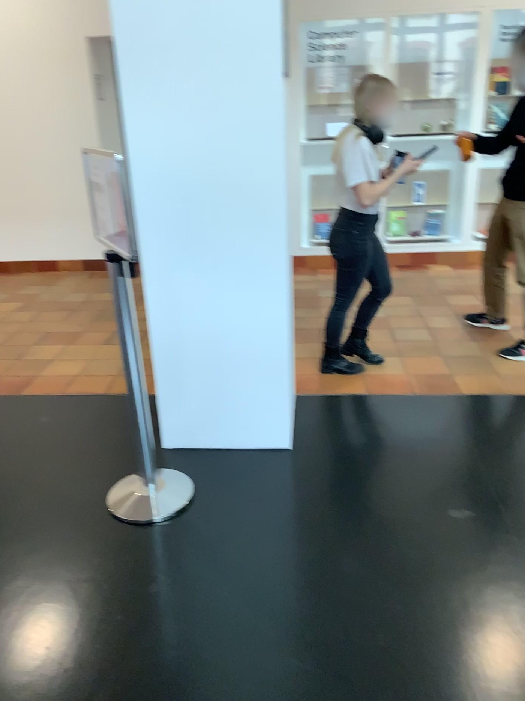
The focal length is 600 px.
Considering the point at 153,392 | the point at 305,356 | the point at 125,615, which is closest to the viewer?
the point at 125,615

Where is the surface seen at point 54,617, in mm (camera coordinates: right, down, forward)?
(-664, 854, 1913)

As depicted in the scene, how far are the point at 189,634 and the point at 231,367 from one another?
3.74ft

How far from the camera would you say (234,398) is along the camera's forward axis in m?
2.70

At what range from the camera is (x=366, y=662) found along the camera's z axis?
172 cm

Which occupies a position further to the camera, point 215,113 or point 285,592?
point 215,113

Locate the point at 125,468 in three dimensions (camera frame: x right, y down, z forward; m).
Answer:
(-0.62, 0.53, 2.69)

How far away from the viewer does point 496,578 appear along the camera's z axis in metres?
2.01

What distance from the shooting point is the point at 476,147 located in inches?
139

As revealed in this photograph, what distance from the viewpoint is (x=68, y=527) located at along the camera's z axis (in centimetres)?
232

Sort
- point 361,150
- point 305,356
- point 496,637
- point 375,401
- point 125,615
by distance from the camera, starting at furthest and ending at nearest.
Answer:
point 305,356, point 375,401, point 361,150, point 125,615, point 496,637

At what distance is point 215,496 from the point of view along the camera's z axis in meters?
2.48

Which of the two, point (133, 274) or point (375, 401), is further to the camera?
point (375, 401)

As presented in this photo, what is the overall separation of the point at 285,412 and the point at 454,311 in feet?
7.51

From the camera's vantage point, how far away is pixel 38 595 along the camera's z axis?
2.01 m

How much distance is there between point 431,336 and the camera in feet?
13.2

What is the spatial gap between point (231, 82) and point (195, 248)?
2.12ft

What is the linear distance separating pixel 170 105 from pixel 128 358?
97cm

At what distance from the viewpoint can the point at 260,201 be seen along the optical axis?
7.72 ft

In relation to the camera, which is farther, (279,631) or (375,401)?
(375,401)

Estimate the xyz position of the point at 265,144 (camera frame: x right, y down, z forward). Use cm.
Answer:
(1, -78, 227)

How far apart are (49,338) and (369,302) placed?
2.36 metres

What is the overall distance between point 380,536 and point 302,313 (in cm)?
258
